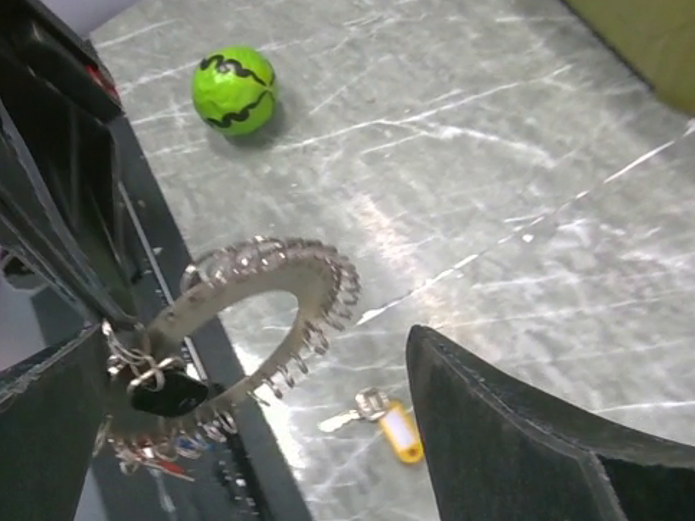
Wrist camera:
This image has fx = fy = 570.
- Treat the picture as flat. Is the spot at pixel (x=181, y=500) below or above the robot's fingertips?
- below
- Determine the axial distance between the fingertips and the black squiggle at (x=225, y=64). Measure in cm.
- about 38.6cm
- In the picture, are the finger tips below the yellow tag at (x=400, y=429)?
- no
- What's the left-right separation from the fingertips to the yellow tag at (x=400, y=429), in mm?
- 97mm to the right
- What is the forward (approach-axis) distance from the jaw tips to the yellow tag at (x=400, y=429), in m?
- about 0.096m
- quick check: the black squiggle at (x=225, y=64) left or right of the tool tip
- left
